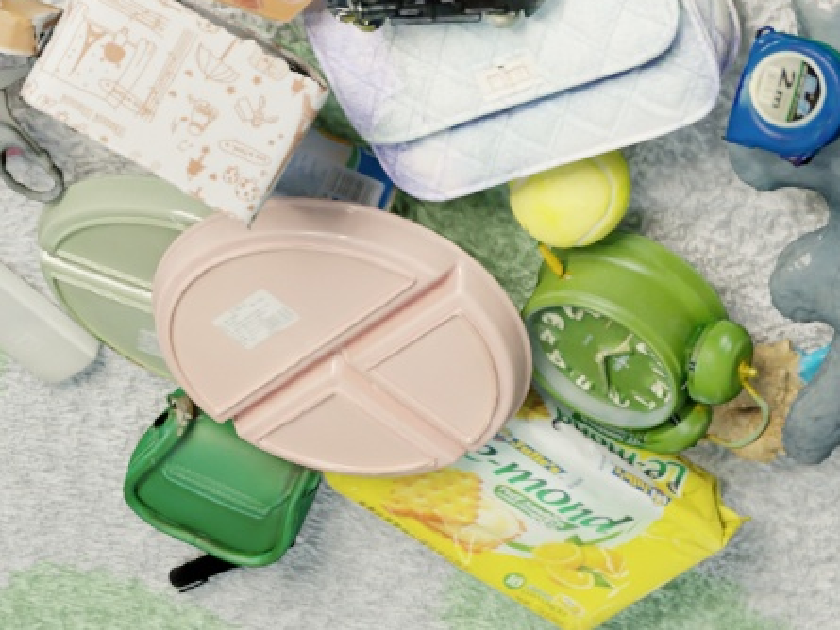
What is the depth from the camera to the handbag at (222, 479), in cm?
120.9
